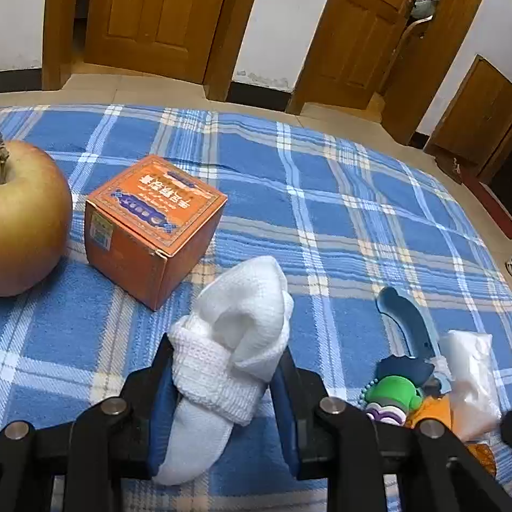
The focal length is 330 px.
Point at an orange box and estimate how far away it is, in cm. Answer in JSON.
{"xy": [152, 221], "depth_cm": 12.7}
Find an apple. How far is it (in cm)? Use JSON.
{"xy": [2, 206], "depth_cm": 10.2}
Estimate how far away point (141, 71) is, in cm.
170.9
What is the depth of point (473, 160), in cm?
214.1
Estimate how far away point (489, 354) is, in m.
0.15
